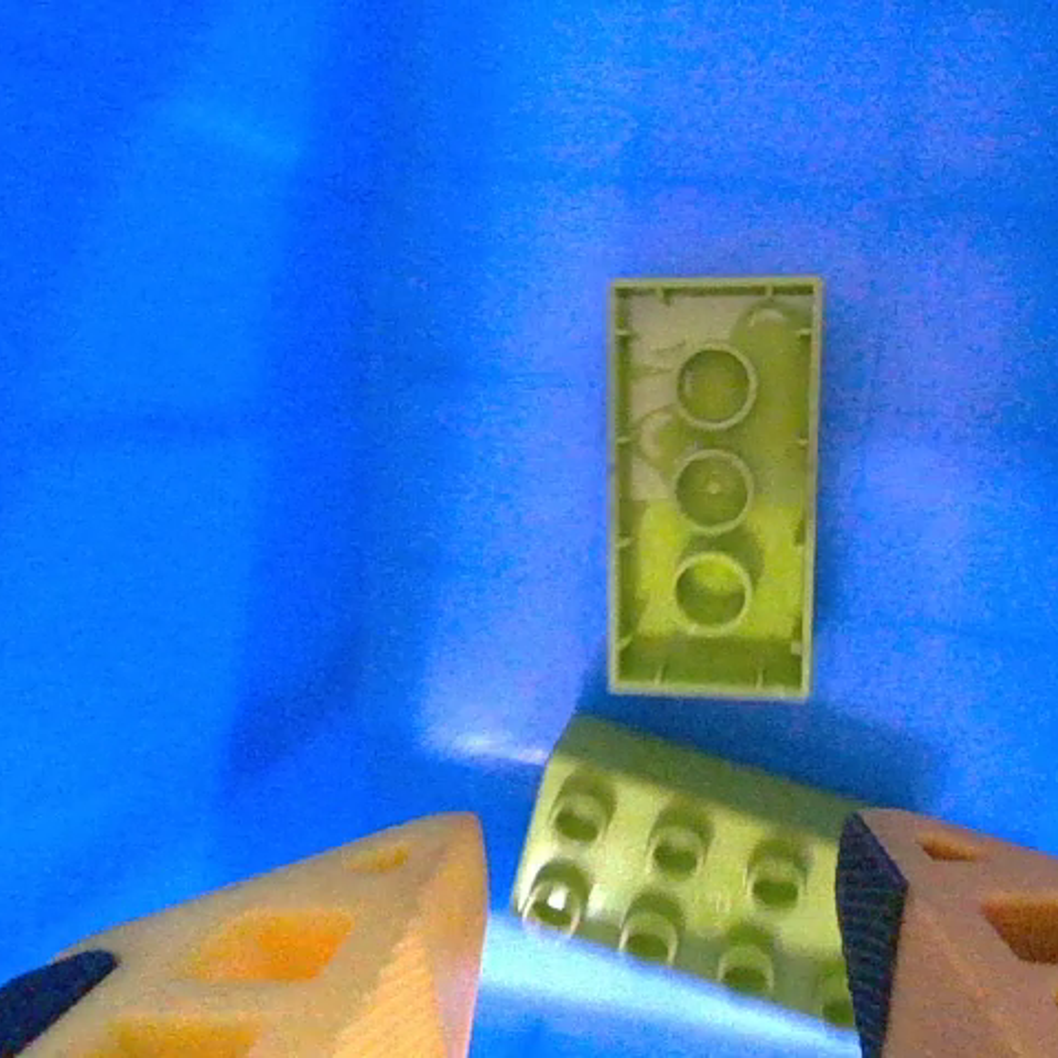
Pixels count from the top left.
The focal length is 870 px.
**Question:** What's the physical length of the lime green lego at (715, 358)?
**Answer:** 6 cm.

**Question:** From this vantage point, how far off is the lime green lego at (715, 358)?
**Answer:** The lime green lego at (715, 358) sits about 13 cm away.

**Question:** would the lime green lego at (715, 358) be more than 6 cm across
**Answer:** no

